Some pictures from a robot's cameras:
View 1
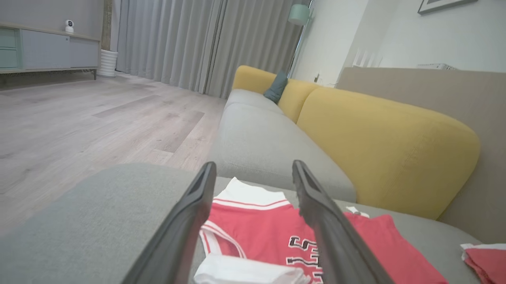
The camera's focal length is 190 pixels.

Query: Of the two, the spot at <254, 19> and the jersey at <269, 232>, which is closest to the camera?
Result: jersey at <269, 232>
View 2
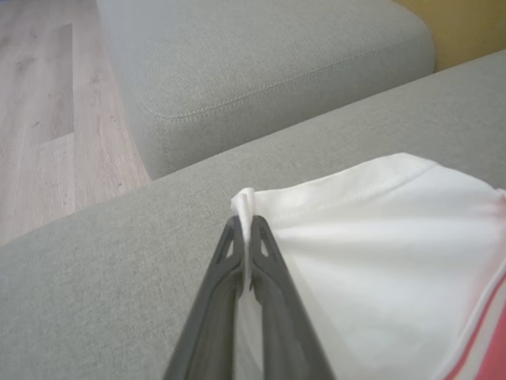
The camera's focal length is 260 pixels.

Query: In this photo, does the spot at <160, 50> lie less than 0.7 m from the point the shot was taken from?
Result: yes
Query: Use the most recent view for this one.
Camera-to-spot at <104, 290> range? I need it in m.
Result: 0.18
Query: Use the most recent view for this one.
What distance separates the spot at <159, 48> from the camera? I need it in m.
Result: 0.44
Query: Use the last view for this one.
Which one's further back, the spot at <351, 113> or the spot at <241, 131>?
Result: spot at <241, 131>
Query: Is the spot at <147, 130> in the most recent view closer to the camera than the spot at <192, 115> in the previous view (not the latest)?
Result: yes
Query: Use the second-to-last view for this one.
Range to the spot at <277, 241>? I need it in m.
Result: 0.31
